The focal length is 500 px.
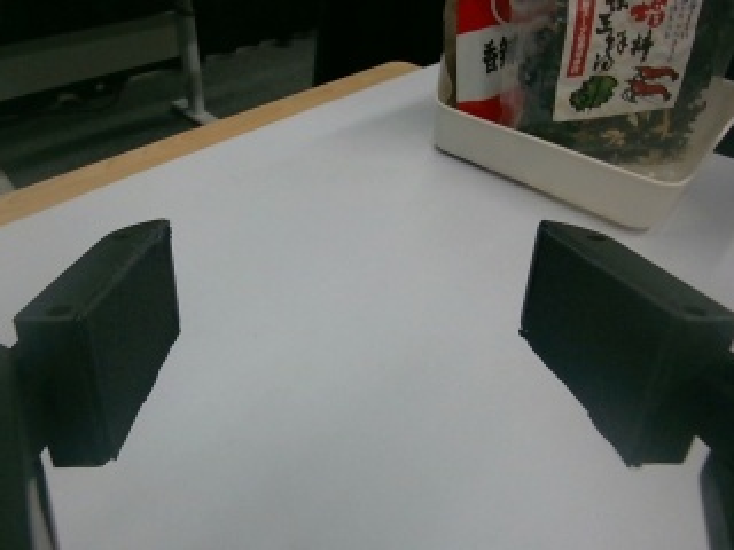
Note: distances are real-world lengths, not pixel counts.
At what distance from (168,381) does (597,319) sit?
0.244 meters

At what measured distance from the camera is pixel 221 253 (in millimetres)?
361

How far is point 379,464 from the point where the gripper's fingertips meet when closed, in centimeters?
17.8

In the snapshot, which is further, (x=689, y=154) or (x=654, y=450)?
(x=689, y=154)

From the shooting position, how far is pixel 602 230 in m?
0.436

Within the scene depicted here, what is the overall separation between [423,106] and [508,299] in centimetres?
32.5

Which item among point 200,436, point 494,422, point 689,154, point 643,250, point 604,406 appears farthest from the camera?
point 689,154

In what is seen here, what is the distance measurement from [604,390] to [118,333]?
0.084 meters

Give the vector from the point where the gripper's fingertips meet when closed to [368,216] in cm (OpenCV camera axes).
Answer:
(0.5, -4.4, 30.8)

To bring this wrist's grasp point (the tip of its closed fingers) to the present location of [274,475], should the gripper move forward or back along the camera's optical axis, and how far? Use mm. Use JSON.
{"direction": "forward", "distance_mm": 135}

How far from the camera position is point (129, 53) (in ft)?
5.350

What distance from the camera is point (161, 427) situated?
0.828 ft

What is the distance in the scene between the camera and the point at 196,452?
9.66 inches

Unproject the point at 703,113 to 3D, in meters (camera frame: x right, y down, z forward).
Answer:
(0.275, -0.133, 0.435)

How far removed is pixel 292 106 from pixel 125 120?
1.575 m

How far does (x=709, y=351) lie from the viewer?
0.259ft

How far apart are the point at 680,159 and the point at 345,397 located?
1.215 ft

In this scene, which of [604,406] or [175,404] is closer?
[604,406]

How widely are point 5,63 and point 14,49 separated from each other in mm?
52

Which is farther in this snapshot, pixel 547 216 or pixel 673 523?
pixel 547 216

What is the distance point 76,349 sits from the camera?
67 mm

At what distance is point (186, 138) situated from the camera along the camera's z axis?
0.516 metres

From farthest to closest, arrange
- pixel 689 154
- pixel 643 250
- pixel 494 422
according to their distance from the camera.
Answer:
pixel 689 154 → pixel 643 250 → pixel 494 422

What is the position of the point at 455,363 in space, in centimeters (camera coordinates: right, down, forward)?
(5.3, 5.4, 31.0)

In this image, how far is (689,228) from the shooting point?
450 millimetres

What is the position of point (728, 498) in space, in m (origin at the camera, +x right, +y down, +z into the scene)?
(0.048, 0.030, 0.071)

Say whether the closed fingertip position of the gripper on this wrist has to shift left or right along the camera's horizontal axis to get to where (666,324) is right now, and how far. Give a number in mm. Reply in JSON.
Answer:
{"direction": "right", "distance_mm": 50}
